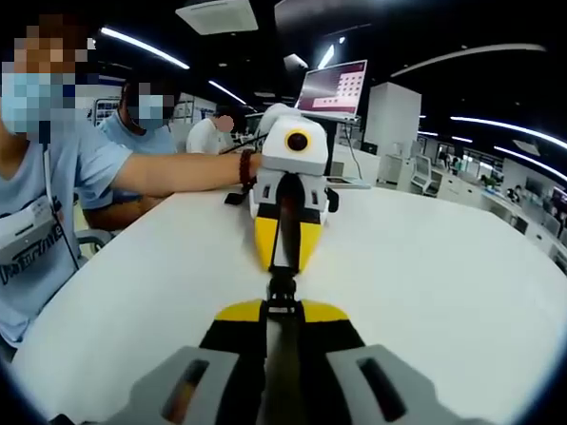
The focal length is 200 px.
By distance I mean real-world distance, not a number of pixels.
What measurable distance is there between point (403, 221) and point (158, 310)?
0.366 metres

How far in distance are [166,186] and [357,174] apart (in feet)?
6.124

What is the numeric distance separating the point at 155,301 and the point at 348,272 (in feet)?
0.546

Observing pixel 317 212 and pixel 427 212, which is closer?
pixel 317 212

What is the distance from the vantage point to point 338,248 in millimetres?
215

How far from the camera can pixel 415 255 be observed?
8.20 inches

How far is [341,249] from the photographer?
212mm

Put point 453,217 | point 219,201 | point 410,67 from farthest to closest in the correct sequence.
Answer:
point 410,67
point 453,217
point 219,201

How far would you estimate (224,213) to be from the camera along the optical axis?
0.270m

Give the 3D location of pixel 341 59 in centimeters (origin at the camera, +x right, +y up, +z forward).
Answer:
(124.1, 329.8, 326.8)

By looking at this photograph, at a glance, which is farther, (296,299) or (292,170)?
(292,170)

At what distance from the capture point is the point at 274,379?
0.080m

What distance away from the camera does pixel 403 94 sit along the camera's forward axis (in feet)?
11.786

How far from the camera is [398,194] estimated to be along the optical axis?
1.616 ft

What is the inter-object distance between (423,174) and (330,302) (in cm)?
358.9

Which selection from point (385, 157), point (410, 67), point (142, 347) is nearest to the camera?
point (142, 347)

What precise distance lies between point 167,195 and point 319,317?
1.131 ft

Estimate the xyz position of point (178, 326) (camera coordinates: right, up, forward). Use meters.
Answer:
(-0.068, -0.074, 0.102)

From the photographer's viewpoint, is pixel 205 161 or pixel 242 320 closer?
pixel 242 320

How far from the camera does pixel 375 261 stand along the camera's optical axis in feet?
0.637

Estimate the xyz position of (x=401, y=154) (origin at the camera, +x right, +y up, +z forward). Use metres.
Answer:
(2.757, 1.359, 3.967)

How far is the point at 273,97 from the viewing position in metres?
5.283

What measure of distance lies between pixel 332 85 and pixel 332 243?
27.06 inches
